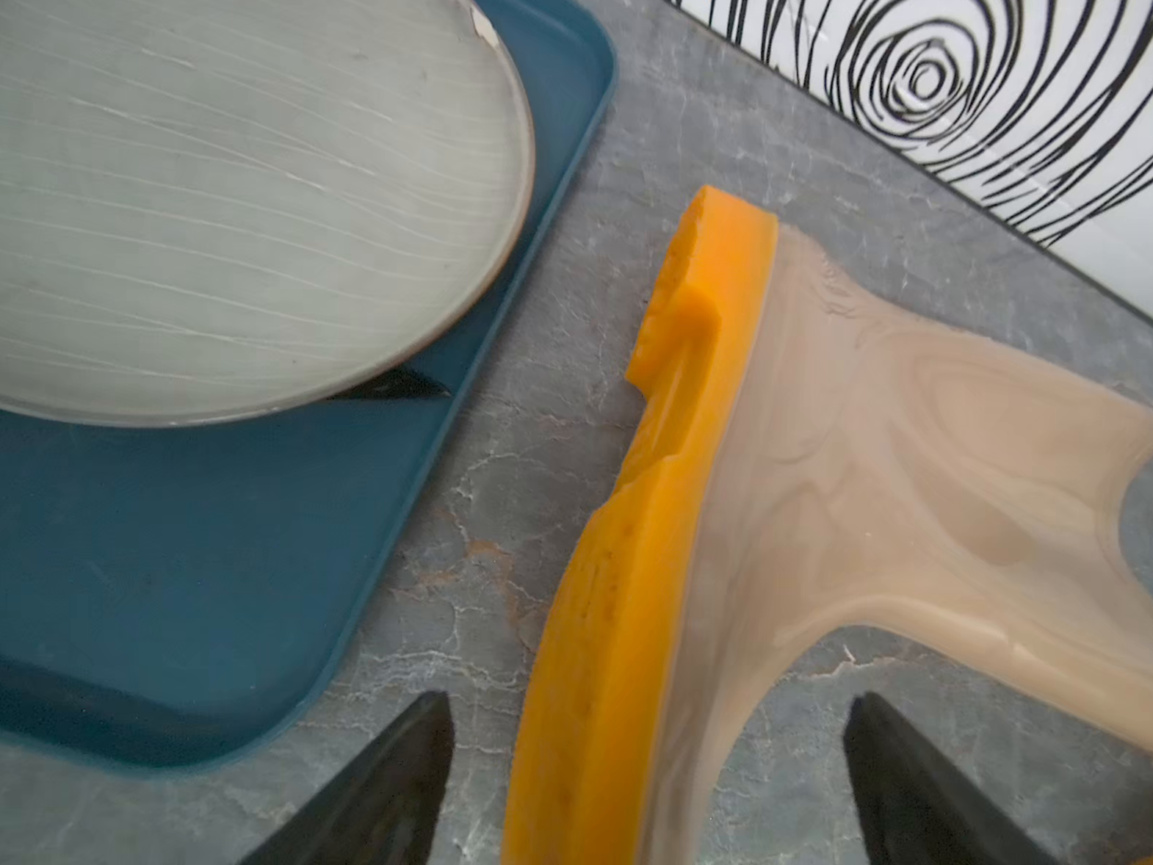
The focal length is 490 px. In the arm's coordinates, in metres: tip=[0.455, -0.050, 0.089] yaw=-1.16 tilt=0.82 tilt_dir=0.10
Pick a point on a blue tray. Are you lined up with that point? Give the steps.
Blue tray: pixel (179, 565)
Where the gripper would land if lowered vertically: (652, 708)
Error right in the image ≈ -0.119 m
Error up in the image ≈ 0.028 m
Image right, in the arm's axes = (cos(yaw), sin(yaw)) = (cos(-1.16), sin(-1.16)) = (0.399, -0.917)
Image up, in the arm's axes = (-sin(yaw), cos(yaw)) = (0.917, 0.399)
Move = error right × image right + error up × image up = -0.119 × (0.399, -0.917) + 0.028 × (0.917, 0.399) = (-0.022, 0.120) m
New position = tip + move = (0.455, -0.050) + (-0.022, 0.120) = (0.433, 0.070) m
Length of the move = √((-0.022)² + 0.120²) = 0.122 m
Lined up (within 0.02 m)? 0.122 ≥ 0.02, so no
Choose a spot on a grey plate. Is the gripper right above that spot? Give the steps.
Grey plate: pixel (217, 199)
Where the gripper would land if lowered vertically: (652, 708)
Error right in the image ≈ -0.128 m
Error up in the image ≈ 0.139 m
Image right, in the arm's axes = (cos(yaw), sin(yaw)) = (cos(-1.16), sin(-1.16)) = (0.399, -0.917)
Image up, in the arm's axes = (-sin(yaw), cos(yaw)) = (0.917, 0.399)
Move = error right × image right + error up × image up = -0.128 × (0.399, -0.917) + 0.139 × (0.917, 0.399) = (0.076, 0.173) m
New position = tip + move = (0.455, -0.050) + (0.076, 0.173) = (0.531, 0.123) m
Length of the move = √(0.076² + 0.173²) = 0.189 m
Lined up (within 0.02 m)? 0.189 ≥ 0.02, so no
